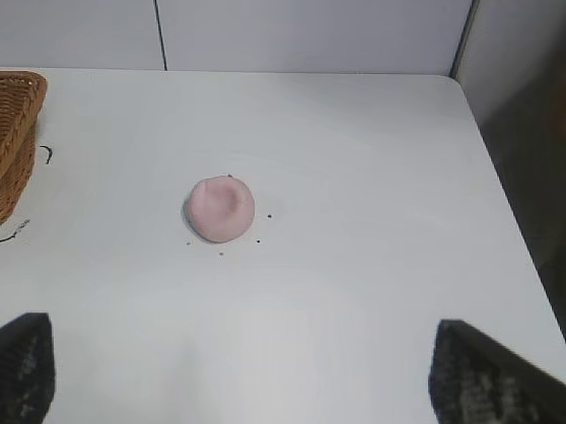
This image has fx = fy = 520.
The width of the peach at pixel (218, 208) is 6.9 centimetres.
